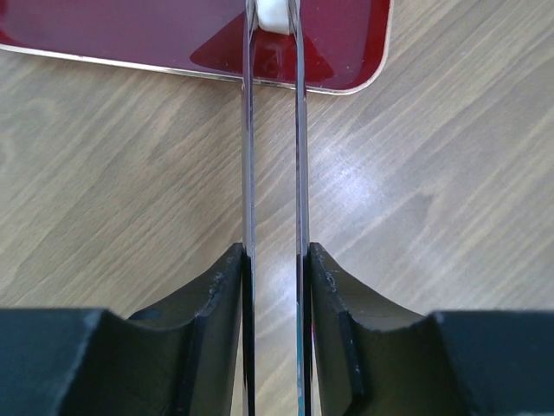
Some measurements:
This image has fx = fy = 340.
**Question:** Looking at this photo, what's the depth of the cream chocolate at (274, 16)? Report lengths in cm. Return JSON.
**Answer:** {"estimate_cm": 18.5}

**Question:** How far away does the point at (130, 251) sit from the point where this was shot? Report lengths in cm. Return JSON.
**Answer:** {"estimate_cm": 21.6}

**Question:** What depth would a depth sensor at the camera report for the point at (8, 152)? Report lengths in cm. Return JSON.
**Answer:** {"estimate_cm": 20.4}

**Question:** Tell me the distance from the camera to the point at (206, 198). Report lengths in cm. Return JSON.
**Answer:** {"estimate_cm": 21.7}

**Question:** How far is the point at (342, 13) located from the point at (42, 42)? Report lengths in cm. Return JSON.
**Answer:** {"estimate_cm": 18.1}

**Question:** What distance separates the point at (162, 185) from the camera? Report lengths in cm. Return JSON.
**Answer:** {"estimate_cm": 21.4}

